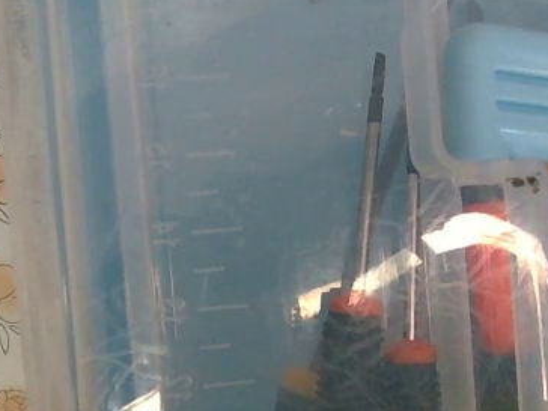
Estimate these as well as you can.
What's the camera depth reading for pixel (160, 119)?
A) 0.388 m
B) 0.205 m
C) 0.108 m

B)

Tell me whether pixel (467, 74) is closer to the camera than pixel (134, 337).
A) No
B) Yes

B)

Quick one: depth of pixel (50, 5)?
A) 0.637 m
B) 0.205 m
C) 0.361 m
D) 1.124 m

B)

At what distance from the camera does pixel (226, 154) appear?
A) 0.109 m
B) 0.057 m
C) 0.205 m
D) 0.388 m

C)

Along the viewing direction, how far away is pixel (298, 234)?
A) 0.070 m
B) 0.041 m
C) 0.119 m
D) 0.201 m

D)

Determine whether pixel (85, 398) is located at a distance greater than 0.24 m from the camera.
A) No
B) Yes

A)

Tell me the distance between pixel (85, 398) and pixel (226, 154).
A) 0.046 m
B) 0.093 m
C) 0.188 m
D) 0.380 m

B)

